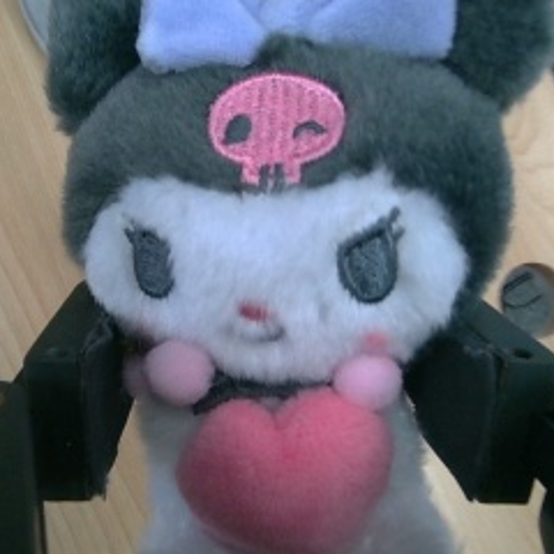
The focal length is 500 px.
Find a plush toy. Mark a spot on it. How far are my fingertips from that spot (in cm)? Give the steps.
Where the fingertips would meet: pixel (260, 305), depth: about 11.2 cm
Plush toy: pixel (287, 178), depth: about 6.7 cm
Ahead = object depth - fingertip depth = 6.7 - 11.2 = -4.5 cm
Right of the fingertips: about 0.0 cm
Down from the fingertips: about -2.0 cm
Total distance = sqrt(ahead^2 + right^2 + down^2) = sqrt((-4.5)^2 + 0.0^2 + (-2.0)^2) = 4.9 cm
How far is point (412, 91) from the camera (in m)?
0.067
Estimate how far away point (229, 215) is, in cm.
6.9
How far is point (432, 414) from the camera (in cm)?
8.3
